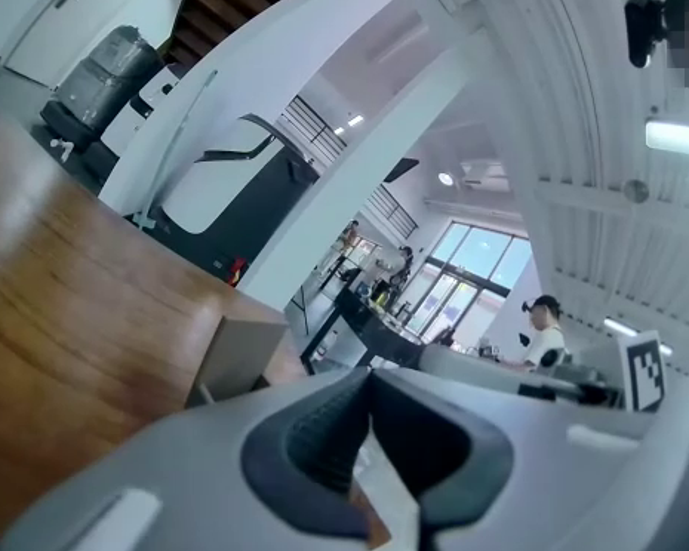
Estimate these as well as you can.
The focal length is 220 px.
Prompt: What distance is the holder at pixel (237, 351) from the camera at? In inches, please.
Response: Approx. 6.8 in

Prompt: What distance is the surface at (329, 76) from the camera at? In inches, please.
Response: Approx. 192.0 in

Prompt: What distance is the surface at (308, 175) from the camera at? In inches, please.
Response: Approx. 50.2 in

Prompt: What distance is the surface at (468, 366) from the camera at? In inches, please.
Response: Approx. 4.5 in

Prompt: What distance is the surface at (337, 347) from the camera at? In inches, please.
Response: Approx. 58.1 in

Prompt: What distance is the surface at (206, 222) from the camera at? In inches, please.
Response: Approx. 45.9 in

